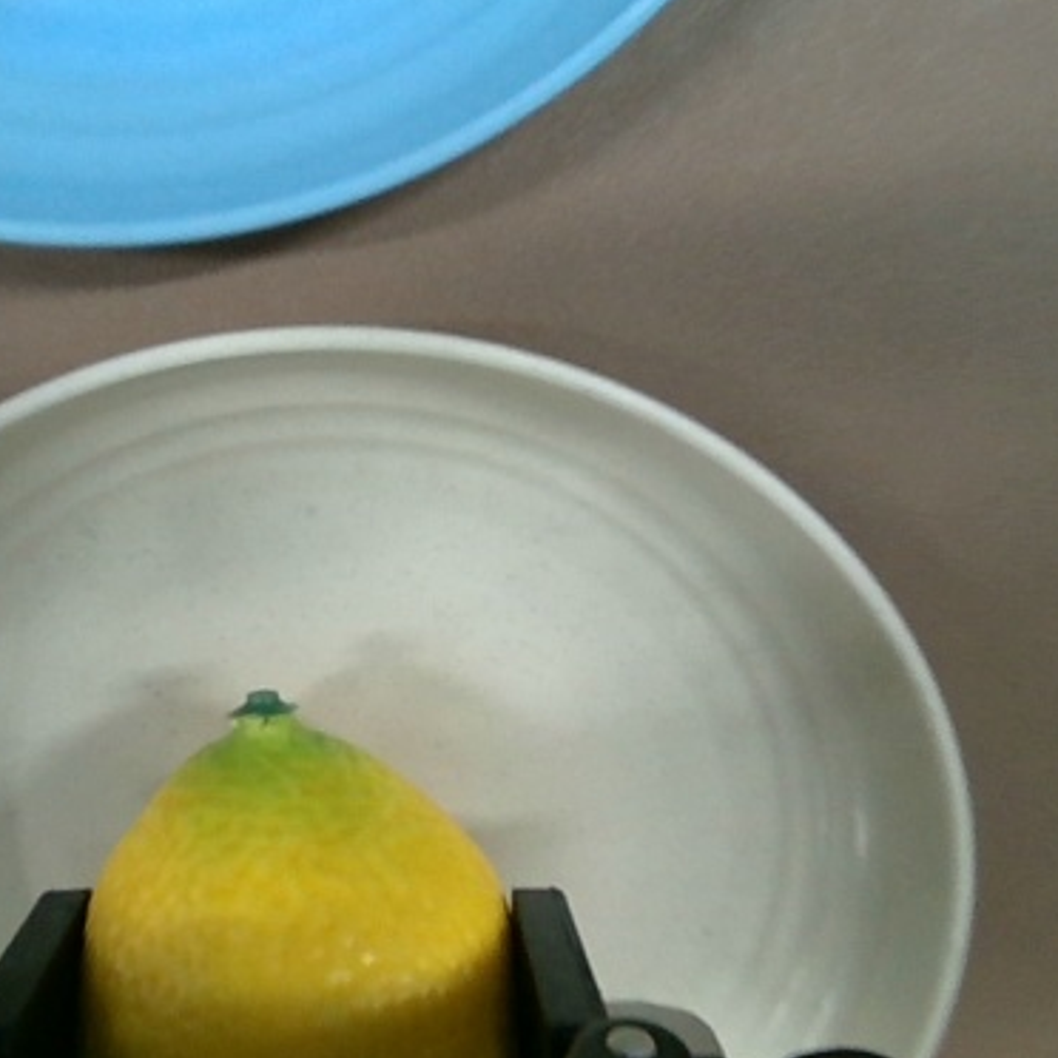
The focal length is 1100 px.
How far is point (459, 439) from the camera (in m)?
0.147
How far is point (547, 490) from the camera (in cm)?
14.9
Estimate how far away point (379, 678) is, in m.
0.162
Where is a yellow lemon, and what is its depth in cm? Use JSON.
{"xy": [294, 982], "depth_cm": 12.6}
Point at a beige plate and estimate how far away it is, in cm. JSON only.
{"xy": [598, 590], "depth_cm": 15.5}
